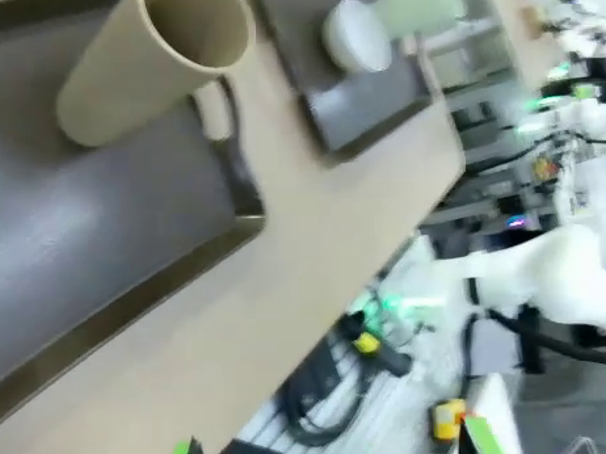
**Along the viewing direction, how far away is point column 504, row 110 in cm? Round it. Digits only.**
204

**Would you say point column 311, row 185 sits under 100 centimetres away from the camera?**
Yes.

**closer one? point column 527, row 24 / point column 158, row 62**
point column 158, row 62

